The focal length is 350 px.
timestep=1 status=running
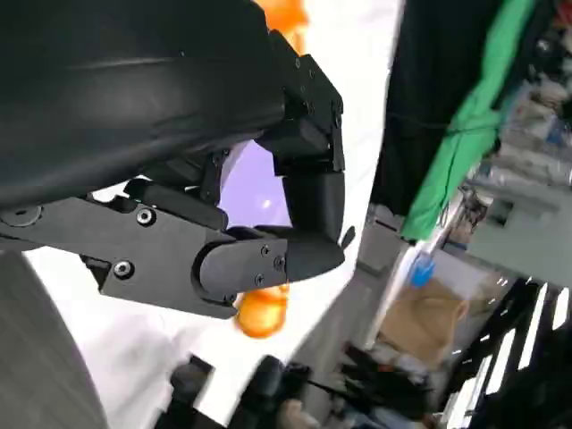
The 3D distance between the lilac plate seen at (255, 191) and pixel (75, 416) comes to 1.53m.
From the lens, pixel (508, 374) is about 4.21m away.
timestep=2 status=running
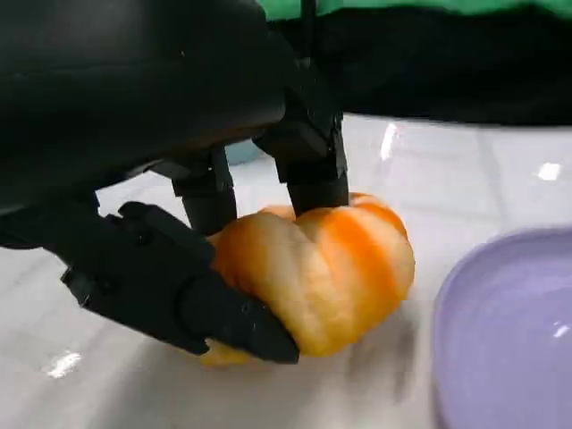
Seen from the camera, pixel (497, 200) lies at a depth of 0.26m.
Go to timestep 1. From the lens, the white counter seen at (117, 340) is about 0.29m away.
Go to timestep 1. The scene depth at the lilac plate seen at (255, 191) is 0.36m.
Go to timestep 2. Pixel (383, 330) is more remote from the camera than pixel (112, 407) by 0.03m.
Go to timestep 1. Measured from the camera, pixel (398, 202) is 0.94m away.
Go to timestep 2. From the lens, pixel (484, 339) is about 0.16m away.
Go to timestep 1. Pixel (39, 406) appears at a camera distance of 1.21m.
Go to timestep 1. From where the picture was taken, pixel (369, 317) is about 1.27m away.
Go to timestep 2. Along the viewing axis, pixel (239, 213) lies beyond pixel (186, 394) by 0.11m.
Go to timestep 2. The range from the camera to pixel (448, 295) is 0.16m.
